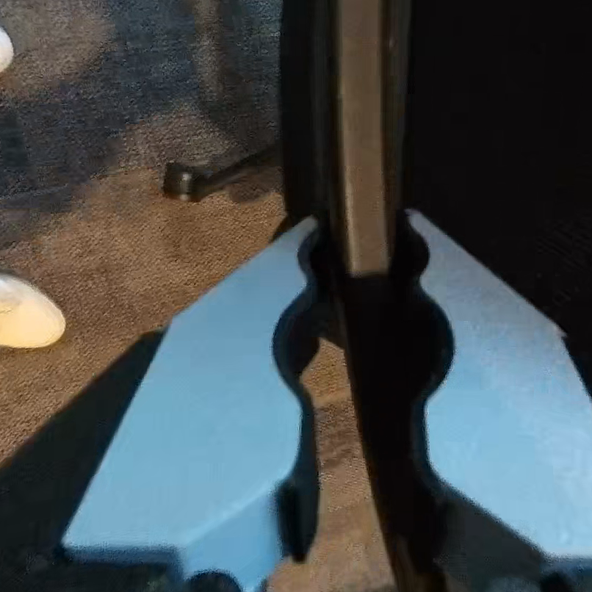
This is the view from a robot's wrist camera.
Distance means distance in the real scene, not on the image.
The estimated distance from pixel column 278, row 529 to pixel column 109, row 9 is 99.1 centimetres.
Pixel column 278, row 529 appears at a camera distance of 7.3 centimetres.
The z-distance from the camera to pixel column 109, row 9 is 90.8 centimetres.
The difference in camera distance, pixel column 432, row 119 minus pixel column 536, row 110, is 5.2 centimetres.
Of pixel column 401, row 454 and pixel column 164, row 230, the more remote from the camera is pixel column 164, row 230.
The photo places pixel column 163, row 319 at a depth of 106.4 centimetres.
Pixel column 536, row 110 and pixel column 432, row 119 are 5.5 centimetres apart.
